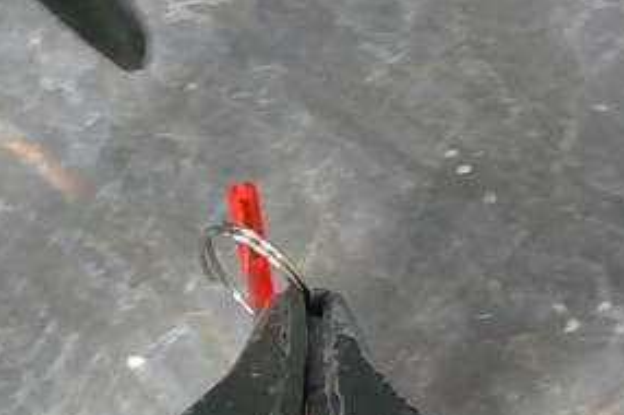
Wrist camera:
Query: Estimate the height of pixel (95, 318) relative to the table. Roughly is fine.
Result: 0 centimetres
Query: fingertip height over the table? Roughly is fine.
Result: 13 centimetres
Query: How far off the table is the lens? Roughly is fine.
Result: 26 centimetres
